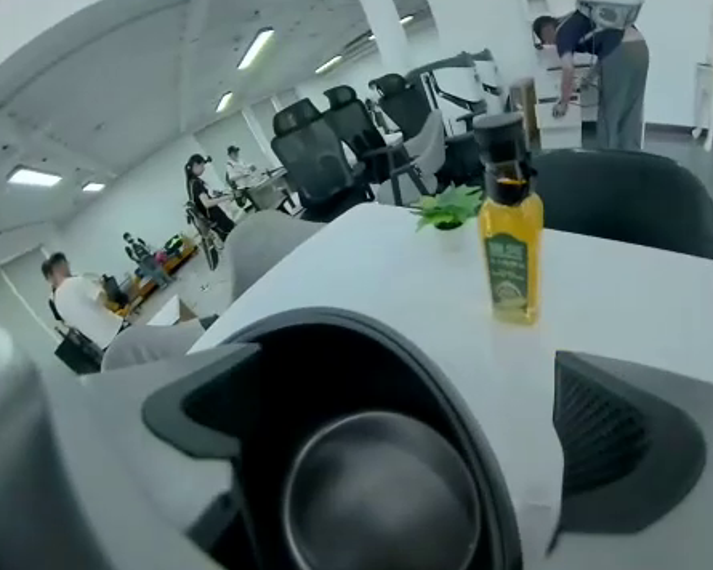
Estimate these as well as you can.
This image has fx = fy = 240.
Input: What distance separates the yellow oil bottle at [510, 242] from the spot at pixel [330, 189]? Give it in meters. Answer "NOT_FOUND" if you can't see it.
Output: Approx. 1.70m
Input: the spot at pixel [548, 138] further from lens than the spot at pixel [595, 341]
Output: Yes
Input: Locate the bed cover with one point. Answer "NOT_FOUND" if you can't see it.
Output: NOT_FOUND
